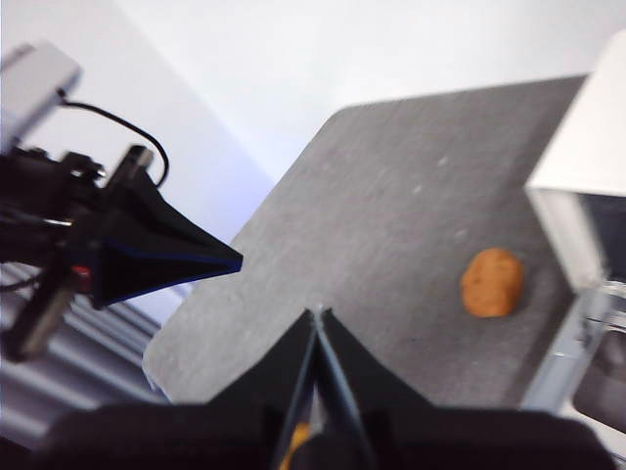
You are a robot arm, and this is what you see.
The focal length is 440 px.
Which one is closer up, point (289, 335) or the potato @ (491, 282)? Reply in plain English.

The closer one is point (289, 335).

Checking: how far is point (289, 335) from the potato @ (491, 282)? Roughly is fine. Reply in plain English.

I get 44 cm.

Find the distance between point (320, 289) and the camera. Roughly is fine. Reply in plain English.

Approximately 73 cm.

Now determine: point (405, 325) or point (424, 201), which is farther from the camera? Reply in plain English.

Point (424, 201) is the farther one.

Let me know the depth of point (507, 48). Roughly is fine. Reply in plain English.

76 cm.

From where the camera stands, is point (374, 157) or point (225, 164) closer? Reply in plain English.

Closer: point (374, 157)

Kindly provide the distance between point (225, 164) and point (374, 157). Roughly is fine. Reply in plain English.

About 78 cm apart.

